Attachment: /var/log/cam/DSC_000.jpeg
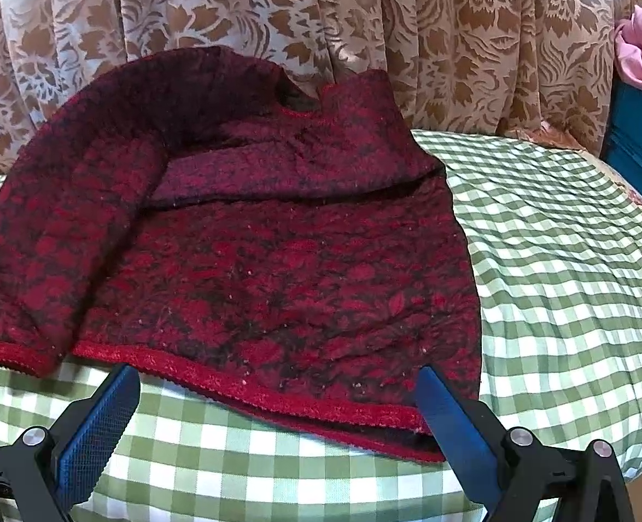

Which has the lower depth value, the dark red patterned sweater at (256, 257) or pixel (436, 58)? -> dark red patterned sweater at (256, 257)
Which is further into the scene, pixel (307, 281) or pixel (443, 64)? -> pixel (443, 64)
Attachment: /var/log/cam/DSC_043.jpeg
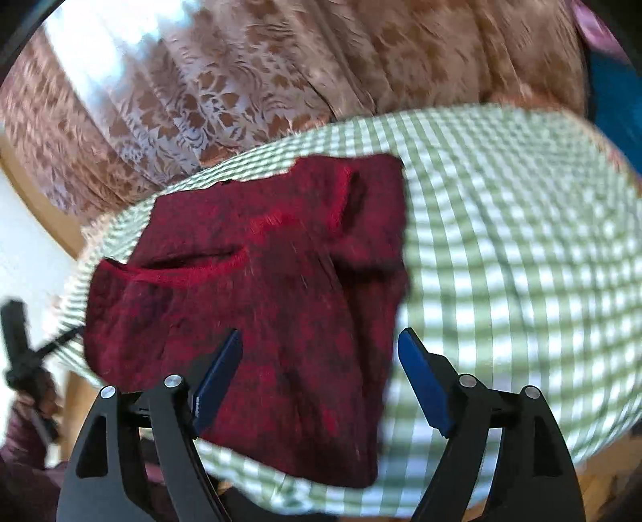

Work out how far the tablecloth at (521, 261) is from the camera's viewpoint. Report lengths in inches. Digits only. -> 6.7
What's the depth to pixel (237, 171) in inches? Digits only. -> 18.3
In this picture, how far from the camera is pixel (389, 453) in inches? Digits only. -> 5.2
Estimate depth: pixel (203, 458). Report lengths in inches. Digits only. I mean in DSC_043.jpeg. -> 6.6
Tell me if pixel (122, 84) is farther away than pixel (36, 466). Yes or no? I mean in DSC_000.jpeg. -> yes
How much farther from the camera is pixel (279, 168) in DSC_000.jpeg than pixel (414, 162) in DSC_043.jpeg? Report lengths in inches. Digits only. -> 3.6
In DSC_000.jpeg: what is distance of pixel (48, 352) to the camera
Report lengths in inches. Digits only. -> 6.9
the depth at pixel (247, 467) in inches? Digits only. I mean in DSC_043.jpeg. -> 6.2
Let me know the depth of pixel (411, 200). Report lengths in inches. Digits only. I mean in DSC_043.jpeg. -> 10.3
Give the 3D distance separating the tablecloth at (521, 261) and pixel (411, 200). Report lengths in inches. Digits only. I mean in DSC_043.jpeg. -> 5.5
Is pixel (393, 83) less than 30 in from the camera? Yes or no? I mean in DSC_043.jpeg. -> yes
